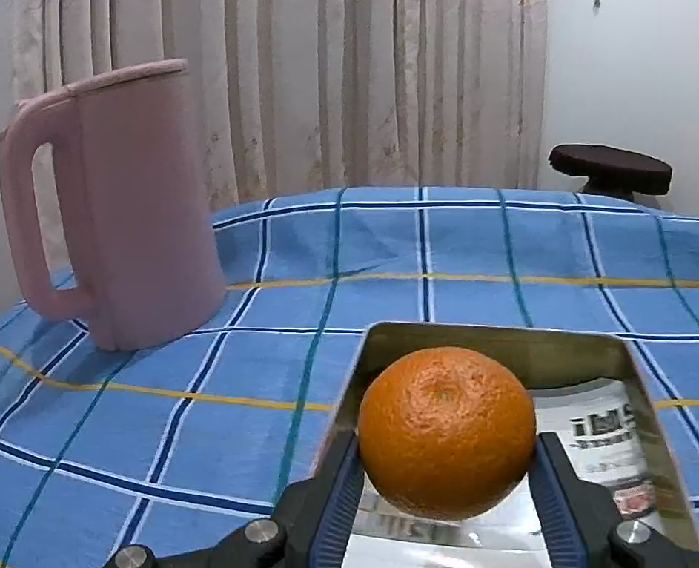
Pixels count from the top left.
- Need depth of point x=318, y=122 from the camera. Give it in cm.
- 125cm
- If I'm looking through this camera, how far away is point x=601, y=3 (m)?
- 1.92m
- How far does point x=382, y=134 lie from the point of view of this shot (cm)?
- 141cm
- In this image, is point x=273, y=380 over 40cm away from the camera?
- nope
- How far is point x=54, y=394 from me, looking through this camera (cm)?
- 29cm
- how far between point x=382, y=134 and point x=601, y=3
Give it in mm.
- 1749mm
